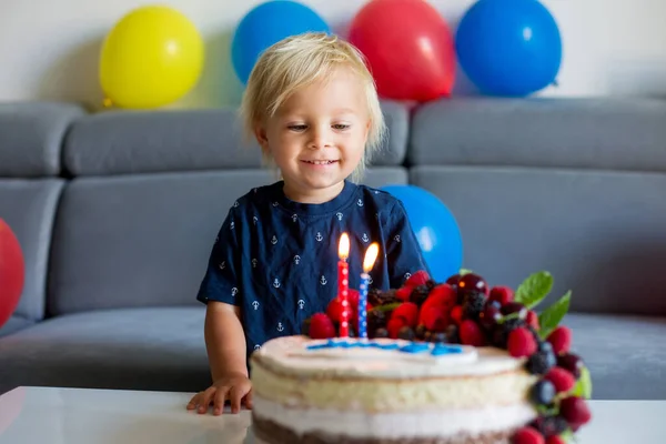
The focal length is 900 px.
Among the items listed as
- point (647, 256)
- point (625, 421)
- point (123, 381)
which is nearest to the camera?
point (625, 421)

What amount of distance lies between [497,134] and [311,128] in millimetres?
1334

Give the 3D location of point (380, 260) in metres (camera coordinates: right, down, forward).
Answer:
(0.08, 0.07, 1.58)

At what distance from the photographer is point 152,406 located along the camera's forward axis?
47.0 inches

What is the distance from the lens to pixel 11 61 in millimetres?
3381

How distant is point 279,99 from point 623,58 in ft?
6.61

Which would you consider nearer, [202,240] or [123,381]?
[123,381]

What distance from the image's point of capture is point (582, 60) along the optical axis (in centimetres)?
314

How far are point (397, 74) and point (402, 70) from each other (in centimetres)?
2

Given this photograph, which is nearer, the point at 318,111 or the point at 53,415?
the point at 53,415

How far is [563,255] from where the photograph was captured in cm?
256

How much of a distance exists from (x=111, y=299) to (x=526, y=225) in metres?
1.24

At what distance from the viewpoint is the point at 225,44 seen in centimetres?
326

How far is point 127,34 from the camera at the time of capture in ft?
9.80

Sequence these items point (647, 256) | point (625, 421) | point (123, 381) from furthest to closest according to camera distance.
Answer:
point (647, 256)
point (123, 381)
point (625, 421)

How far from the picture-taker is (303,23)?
2.88 meters

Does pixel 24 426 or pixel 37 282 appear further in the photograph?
pixel 37 282

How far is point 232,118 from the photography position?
280 cm

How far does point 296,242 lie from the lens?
1594mm

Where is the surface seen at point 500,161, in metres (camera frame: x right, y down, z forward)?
(0.50, -0.18, 2.70)

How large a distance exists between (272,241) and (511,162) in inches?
50.5

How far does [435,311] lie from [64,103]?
8.17ft

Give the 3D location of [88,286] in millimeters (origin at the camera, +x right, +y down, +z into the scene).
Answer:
(-737, 196, 2721)
